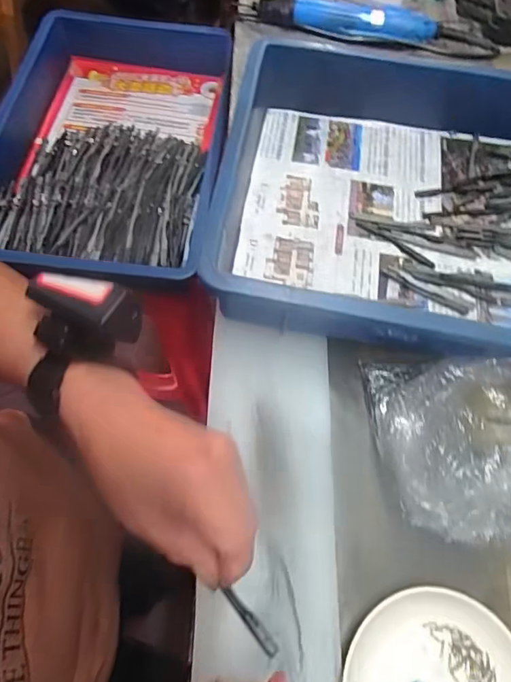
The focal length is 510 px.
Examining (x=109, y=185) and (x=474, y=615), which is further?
(x=109, y=185)

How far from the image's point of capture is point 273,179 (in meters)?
0.480

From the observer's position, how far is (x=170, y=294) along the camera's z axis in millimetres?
596

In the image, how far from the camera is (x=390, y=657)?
1.106 ft

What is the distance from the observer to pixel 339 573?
363 millimetres

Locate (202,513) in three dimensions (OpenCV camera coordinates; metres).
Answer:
(-0.025, 0.081, 0.247)

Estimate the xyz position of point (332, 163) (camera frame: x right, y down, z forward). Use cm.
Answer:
(7.7, -17.7, 49.2)

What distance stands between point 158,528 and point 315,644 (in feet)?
0.493

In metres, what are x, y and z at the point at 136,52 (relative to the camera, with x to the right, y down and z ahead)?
(-0.182, -0.442, 0.742)

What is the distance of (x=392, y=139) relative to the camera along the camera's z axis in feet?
1.676

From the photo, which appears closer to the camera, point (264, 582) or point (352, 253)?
point (264, 582)

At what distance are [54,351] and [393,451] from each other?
0.769 ft

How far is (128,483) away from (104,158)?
509 mm

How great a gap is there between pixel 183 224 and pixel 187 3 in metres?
1.064

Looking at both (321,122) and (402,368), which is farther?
(321,122)

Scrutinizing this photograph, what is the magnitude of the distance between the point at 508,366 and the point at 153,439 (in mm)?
263

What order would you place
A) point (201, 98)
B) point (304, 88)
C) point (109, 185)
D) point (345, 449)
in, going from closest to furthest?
point (345, 449) < point (304, 88) < point (109, 185) < point (201, 98)

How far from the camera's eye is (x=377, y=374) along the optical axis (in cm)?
40.9

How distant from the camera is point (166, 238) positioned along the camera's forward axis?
59.2 centimetres

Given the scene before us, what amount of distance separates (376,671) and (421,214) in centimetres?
36.3

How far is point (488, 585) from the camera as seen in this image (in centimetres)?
35.7

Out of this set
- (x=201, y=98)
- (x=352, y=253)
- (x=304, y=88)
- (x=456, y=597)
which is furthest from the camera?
(x=201, y=98)

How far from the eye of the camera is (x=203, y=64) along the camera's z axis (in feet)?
2.433
